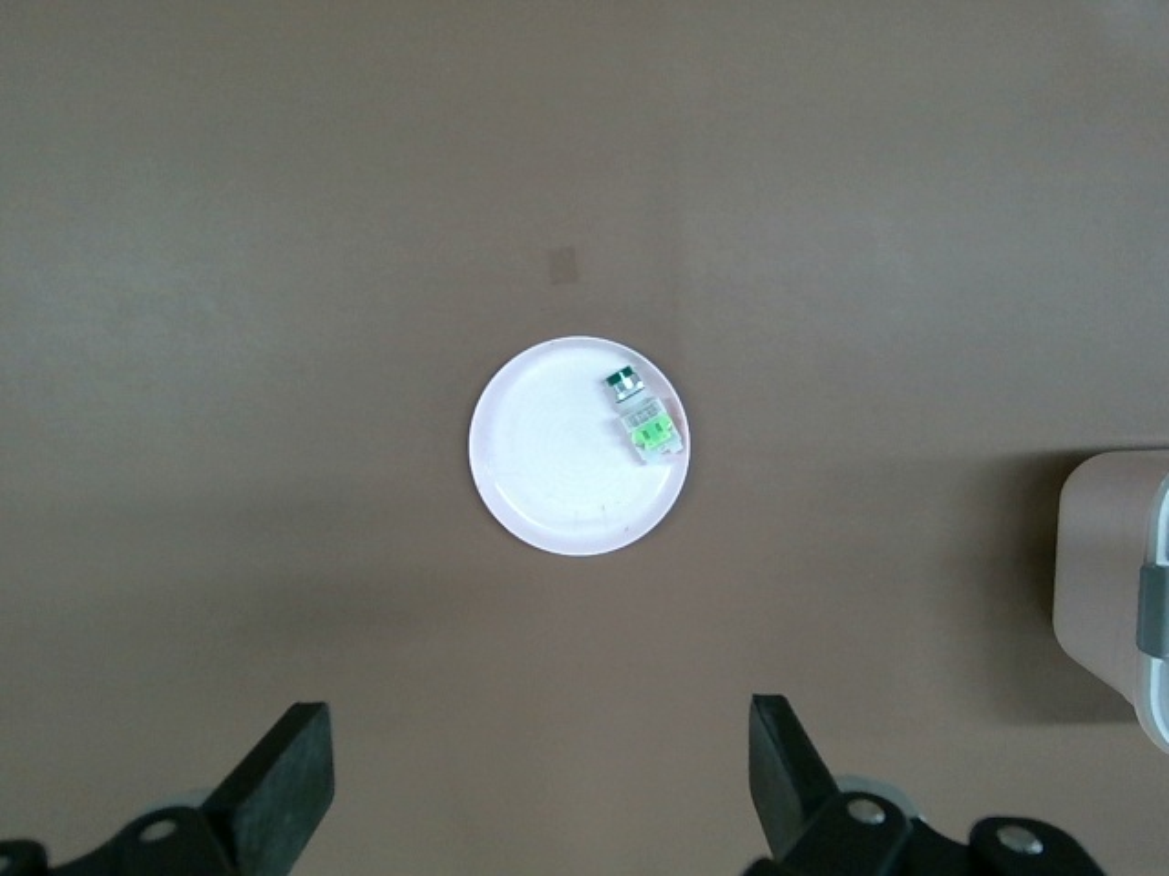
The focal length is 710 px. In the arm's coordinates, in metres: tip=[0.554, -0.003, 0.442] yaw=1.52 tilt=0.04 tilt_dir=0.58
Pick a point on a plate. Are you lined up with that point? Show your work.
Plate: pixel (558, 469)
Spot straight below the gripper: (565, 454)
Gap right in the picture ~ -0.006 m
Gap up in the picture ~ -0.013 m
Picture right, in the arm's axes = (cos(yaw), sin(yaw)) = (cos(1.52), sin(1.52)) = (0.051, 0.999)
Picture up, in the arm's axes = (-sin(yaw), cos(yaw)) = (-0.999, 0.051)
Move = gap right * picture right + gap up * picture up = -0.006 * (0.051, 0.999) + (-0.013) * (-0.999, 0.051) = (0.013, -0.007) m
Goal = tip + move = (0.554, -0.003) + (0.013, -0.007) = (0.567, -0.010) m
Length of the move = sqrt(0.013**2 + (-0.007)**2) = 0.015 m
Lined up (within 0.02 m)? 0.015 < 0.02, so yes
